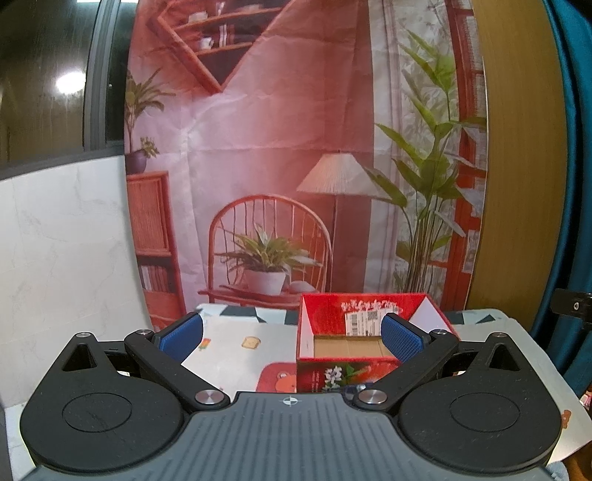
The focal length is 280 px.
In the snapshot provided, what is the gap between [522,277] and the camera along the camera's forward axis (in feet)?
2.219

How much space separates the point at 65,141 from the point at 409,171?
139.8 cm

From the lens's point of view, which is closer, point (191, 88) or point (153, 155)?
point (191, 88)

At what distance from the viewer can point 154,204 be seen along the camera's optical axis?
884 millimetres

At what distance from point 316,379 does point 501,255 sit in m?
0.746

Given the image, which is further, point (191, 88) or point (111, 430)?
point (191, 88)

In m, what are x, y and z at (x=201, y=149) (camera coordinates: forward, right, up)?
(0.810, -0.285, 0.316)

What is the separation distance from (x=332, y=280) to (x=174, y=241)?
0.561 m

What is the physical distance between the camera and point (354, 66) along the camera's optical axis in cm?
66.8

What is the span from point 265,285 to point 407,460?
90.2 cm

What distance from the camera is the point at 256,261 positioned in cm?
90.7

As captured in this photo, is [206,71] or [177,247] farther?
[177,247]

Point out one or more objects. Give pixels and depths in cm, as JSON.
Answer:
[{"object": "open red box", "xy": [322, 373], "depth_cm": 41.9}, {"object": "patterned cloth", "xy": [244, 342], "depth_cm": 65.3}, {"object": "white label", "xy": [364, 322], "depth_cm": 63.1}]

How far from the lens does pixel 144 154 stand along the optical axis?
83.2 centimetres

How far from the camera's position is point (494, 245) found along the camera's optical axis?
2.416 ft

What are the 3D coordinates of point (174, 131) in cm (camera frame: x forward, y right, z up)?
(79.8, -38.7, 38.8)

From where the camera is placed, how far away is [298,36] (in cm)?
64.9

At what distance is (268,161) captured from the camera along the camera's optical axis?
2.616ft
